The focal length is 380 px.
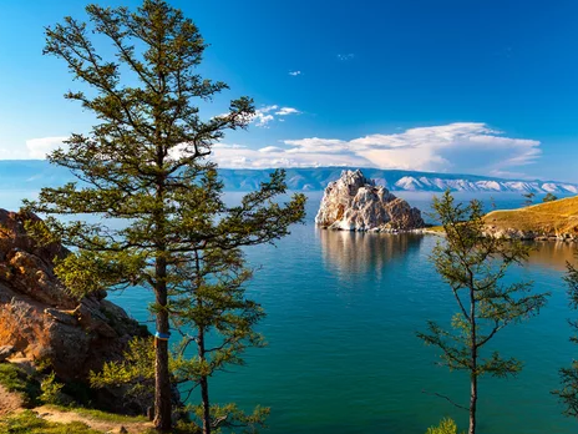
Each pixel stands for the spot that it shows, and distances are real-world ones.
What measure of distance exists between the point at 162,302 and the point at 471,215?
57.5 feet

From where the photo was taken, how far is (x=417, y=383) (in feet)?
131

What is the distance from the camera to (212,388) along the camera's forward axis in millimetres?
39906

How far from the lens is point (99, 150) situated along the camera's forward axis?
1741cm

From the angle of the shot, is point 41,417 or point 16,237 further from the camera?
point 16,237

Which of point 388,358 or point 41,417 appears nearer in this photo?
point 41,417

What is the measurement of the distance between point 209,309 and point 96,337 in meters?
15.3

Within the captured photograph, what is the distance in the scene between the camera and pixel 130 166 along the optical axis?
17.7 m

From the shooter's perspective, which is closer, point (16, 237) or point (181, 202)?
point (181, 202)

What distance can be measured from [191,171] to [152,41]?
19.7 feet

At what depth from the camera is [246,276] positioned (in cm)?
2257

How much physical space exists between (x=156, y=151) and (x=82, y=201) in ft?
13.2

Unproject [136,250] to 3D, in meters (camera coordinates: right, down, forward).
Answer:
(-6.70, 1.49, 17.24)

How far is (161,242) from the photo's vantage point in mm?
17174

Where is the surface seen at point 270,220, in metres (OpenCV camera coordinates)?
(-0.80, 0.16, 17.46)

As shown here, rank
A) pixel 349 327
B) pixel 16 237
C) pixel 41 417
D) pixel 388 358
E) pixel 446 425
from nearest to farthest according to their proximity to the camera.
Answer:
pixel 41 417 → pixel 446 425 → pixel 16 237 → pixel 388 358 → pixel 349 327

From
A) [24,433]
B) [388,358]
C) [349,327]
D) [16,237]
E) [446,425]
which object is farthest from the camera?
[349,327]

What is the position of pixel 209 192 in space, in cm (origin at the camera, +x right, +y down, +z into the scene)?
(-355, -108, 1754)

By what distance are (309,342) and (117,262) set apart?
3905cm

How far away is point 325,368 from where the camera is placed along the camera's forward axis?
4326 centimetres

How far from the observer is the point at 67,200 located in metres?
16.1

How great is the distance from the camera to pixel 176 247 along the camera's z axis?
58.2 ft

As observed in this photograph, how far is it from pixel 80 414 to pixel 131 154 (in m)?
14.2
